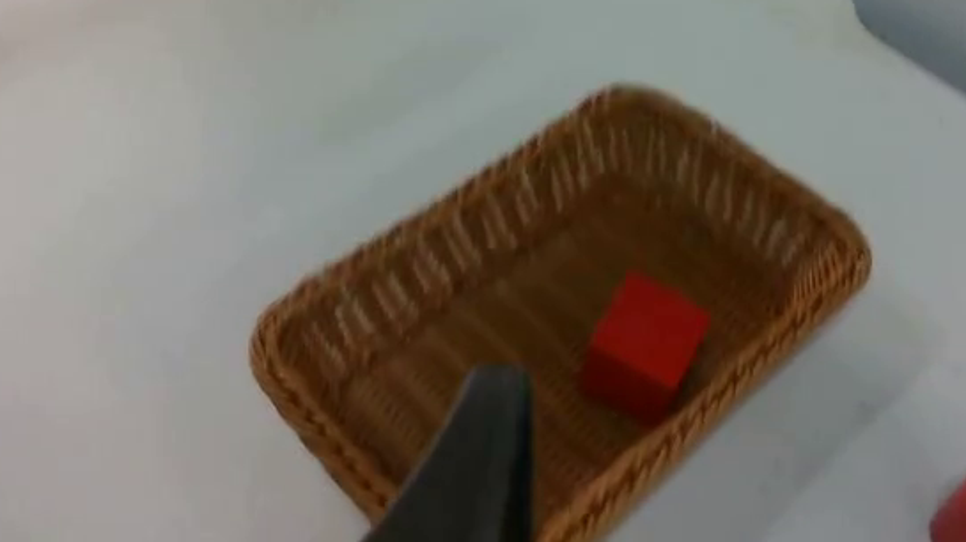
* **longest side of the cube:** 0.07 metres.
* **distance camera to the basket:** 0.57 metres.
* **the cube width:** 0.05 metres.
